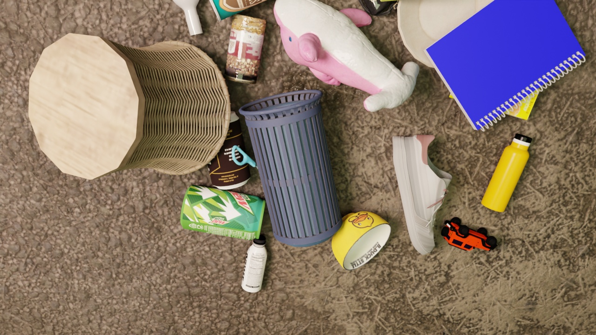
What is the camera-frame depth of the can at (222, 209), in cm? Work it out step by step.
Opposite edges: (181, 206), (262, 221)
Physical size parallel to the image plane ≈ 15.3 cm
Size in pixels = √((262 - 181)² + (221 - 206)²) = 82 px
Focal length ≈ 430 px
Depth = focal length × physical size / size in pixels = 430 × 15.3 / 82 = 80.2 cm
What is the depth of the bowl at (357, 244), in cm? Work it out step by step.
Opposite edges: (381, 217), (340, 264)
Physical size parallel to the image plane ≈ 11.8 cm
Size in pixels = √((381 - 340)² + (264 - 217)²) = 62 px
Depth = focal length × physical size / size in pixels = 430 × 11.8 / 62 = 81.8 cm
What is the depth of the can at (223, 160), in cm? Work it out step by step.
Opposite edges: (231, 111), (245, 183)
Physical size parallel to the image plane ≈ 13.2 cm
Size in pixels = √((245 - 231)² + (183 - 111)²) = 73 px
Depth = focal length × physical size / size in pixels = 430 × 13.2 / 73 = 77.8 cm
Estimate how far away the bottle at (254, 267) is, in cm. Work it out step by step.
Opposite edges: (260, 234), (250, 292)
Physical size parallel to the image plane ≈ 11.7 cm
Size in pixels = √((260 - 250)² + (292 - 234)²) = 59 px
Depth = focal length × physical size / size in pixels = 430 × 11.7 / 59 = 85.3 cm
